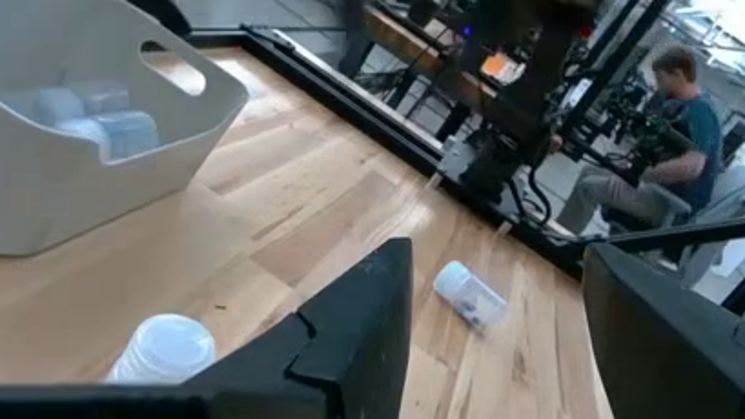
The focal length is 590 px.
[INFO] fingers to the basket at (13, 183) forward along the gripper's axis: 0.151 m
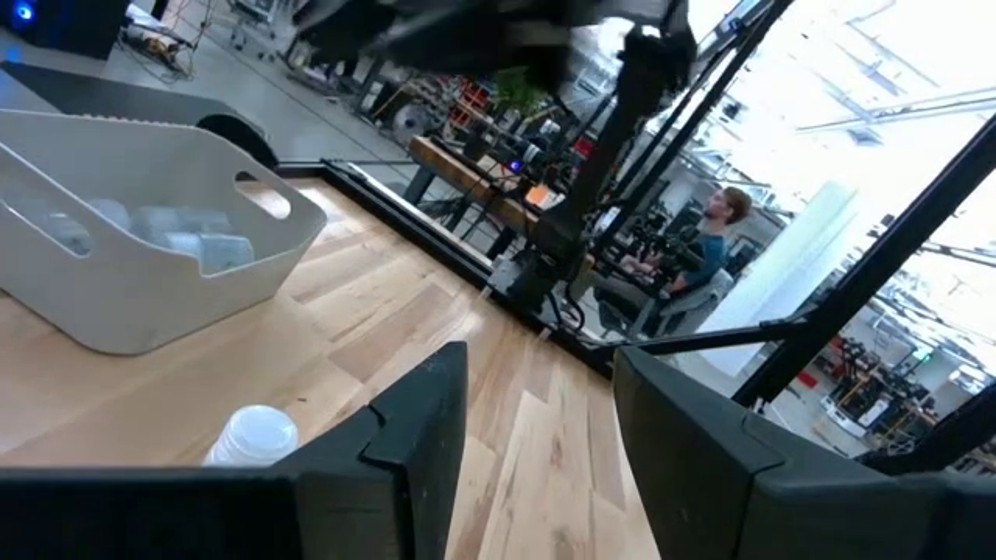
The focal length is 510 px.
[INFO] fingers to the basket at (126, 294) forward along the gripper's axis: 0.152 m
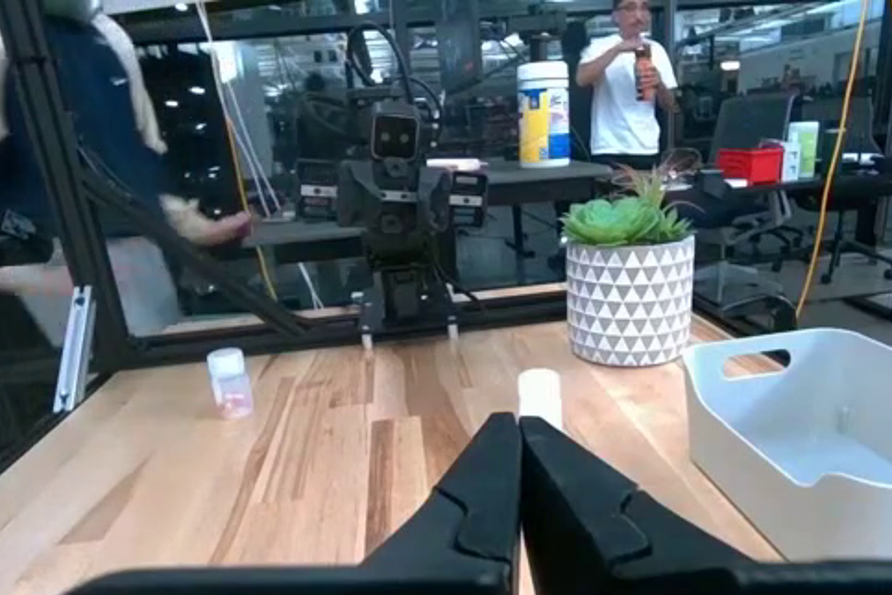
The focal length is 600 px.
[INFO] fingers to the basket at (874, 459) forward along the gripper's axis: 0.272 m
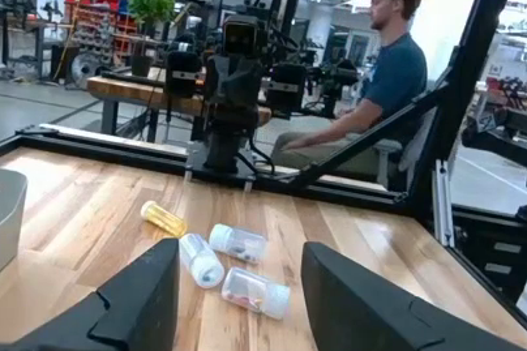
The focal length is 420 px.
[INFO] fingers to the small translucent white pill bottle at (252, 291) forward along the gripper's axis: 0.267 m
